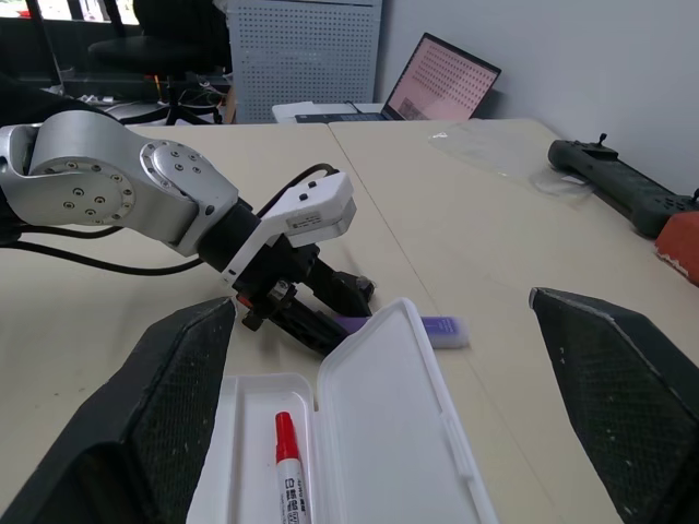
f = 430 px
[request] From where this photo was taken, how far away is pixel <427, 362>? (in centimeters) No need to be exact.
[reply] 21 cm
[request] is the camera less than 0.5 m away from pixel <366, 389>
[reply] yes
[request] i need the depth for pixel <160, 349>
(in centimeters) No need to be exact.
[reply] 7 cm
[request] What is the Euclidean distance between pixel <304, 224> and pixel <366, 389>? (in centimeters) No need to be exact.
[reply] 11 cm
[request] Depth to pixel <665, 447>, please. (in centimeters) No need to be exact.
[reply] 6 cm
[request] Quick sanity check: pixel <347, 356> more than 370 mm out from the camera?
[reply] no
